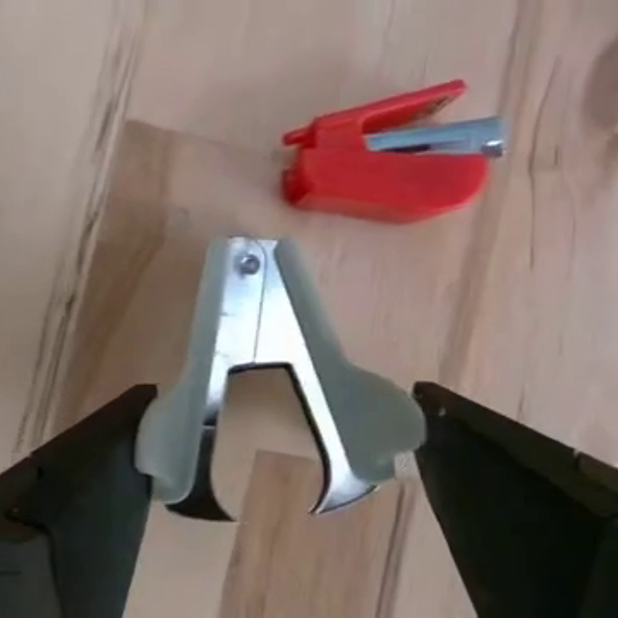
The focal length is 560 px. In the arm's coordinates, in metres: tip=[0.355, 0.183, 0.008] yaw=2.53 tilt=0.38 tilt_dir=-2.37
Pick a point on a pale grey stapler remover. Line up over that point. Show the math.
Pale grey stapler remover: pixel (321, 361)
Where the gripper would land: (290, 404)
Error right in the picture ≈ 0.003 m
Error up in the picture ≈ 0.010 m
Picture right, in the arm's axes = (cos(yaw), sin(yaw)) = (cos(2.53), sin(2.53)) = (-0.819, 0.574)
Picture up, in the arm's axes = (-sin(yaw), cos(yaw)) = (-0.574, -0.819)
Move = error right × picture right + error up × picture up = 0.003 × (-0.819, 0.574) + 0.010 × (-0.574, -0.819) = (-0.008, -0.006) m
Target = tip + move = (0.355, 0.183) + (-0.008, -0.006) = (0.347, 0.177) m
Distance to move = √((-0.008)² + (-0.006)²) = 0.010 m
Lined up before moving (within 0.02 m)? 0.010 < 0.02, so yes
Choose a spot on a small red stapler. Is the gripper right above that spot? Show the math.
Small red stapler: pixel (385, 158)
Where the gripper would land: (290, 404)
Error right in the picture ≈ 0.018 m
Error up in the picture ≈ 0.048 m
Picture right, in the arm's axes = (cos(yaw), sin(yaw)) = (cos(2.53), sin(2.53)) = (-0.819, 0.574)
Picture up, in the arm's axes = (-sin(yaw), cos(yaw)) = (-0.574, -0.819)
Move = error right × picture right + error up × picture up = 0.018 × (-0.819, 0.574) + 0.048 × (-0.574, -0.819) = (-0.042, -0.029) m
Target = tip + move = (0.355, 0.183) + (-0.042, -0.029) = (0.313, 0.154) m
Distance to move = √((-0.042)² + (-0.029)²) = 0.051 m
Lined up (within 0.02 m)? 0.051 ≥ 0.02, so no
